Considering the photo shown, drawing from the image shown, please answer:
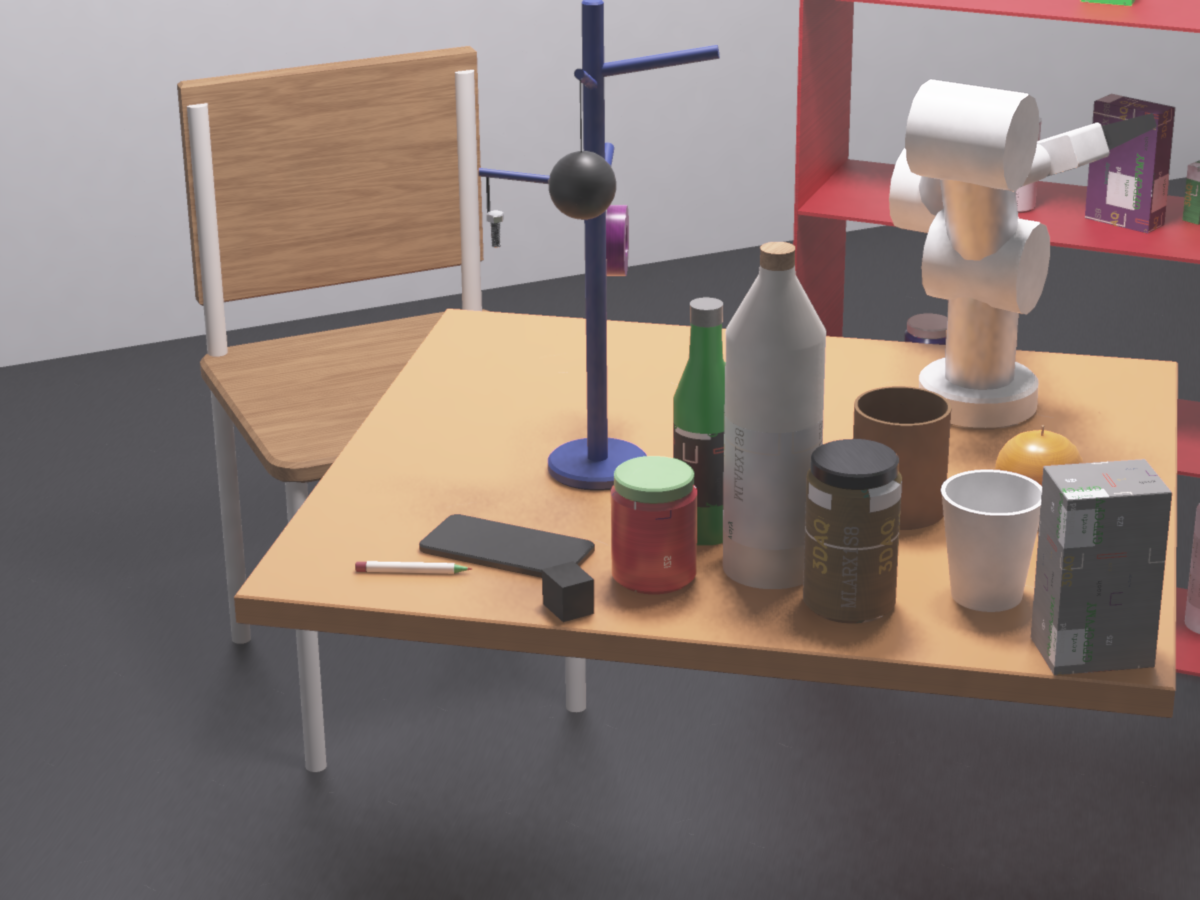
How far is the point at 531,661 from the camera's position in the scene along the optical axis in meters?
3.511

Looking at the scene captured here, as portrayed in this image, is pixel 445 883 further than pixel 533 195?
No

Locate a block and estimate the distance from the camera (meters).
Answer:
(568, 591), 2.116 meters

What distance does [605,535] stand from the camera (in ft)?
7.472

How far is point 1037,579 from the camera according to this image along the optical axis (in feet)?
6.760

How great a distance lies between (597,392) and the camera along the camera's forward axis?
2.361 meters

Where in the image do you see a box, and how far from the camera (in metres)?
[1100,566], 1.995 metres

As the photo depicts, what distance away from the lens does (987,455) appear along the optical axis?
2.429m

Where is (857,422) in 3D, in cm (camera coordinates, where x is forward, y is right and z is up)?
(226.9, 24.2, 2.6)

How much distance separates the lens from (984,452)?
2.435m

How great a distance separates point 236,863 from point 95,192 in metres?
1.787

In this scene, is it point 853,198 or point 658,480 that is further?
point 853,198

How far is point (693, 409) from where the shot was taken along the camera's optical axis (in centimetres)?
220.0

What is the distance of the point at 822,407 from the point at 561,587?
0.919 feet

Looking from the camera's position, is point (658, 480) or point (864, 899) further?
point (864, 899)

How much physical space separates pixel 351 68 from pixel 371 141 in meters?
0.109

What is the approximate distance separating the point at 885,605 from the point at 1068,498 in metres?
0.223

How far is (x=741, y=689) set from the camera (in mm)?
3433

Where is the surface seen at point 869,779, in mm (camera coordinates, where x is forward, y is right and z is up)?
(3219, 359, -439)
